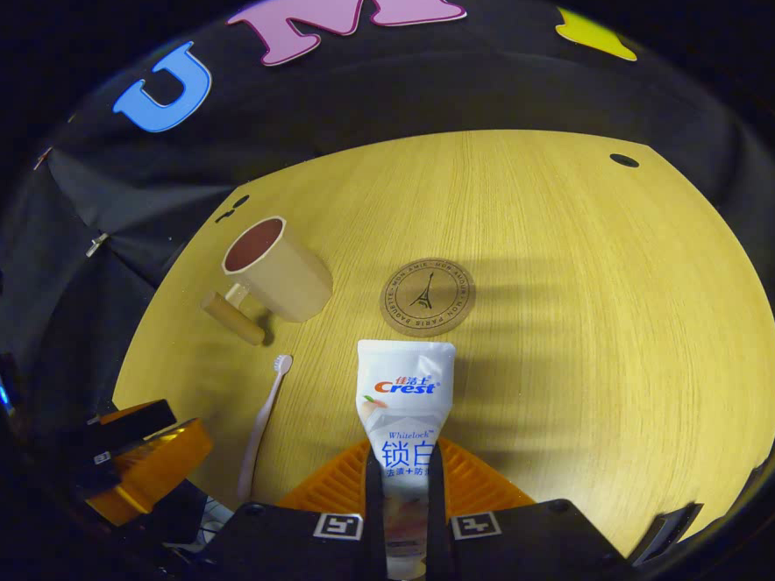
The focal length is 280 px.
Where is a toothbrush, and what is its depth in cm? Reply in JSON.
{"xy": [284, 359], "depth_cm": 27.3}
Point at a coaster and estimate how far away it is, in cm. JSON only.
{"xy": [429, 289], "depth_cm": 27.4}
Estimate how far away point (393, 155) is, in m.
0.47
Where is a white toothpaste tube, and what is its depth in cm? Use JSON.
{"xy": [397, 428], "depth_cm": 12.4}
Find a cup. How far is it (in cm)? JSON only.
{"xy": [276, 272], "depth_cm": 23.9}
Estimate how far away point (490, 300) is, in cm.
24.7
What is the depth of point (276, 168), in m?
0.61
